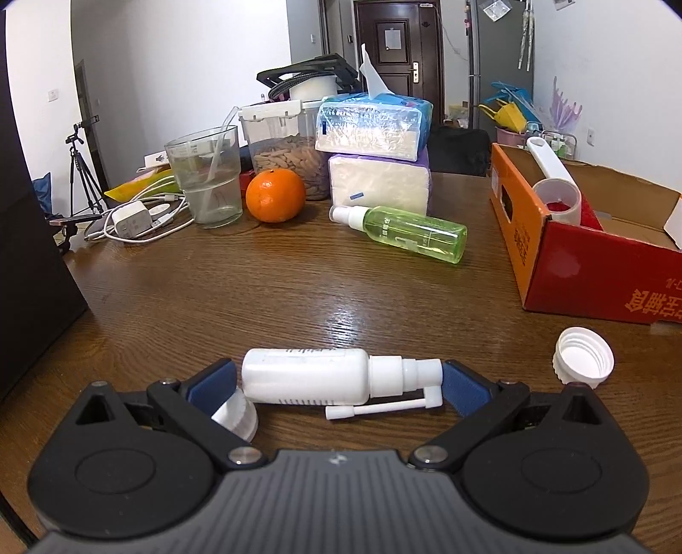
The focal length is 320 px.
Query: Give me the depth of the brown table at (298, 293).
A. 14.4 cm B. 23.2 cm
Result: B
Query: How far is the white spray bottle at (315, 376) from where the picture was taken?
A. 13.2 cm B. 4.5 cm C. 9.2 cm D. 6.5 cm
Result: A
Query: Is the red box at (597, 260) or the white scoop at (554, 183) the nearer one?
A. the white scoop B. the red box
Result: B
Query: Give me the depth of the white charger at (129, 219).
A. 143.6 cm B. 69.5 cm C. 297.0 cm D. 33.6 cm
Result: D
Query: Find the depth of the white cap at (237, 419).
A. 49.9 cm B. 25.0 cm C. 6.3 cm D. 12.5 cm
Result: D
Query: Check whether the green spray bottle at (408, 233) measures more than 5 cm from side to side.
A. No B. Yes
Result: A
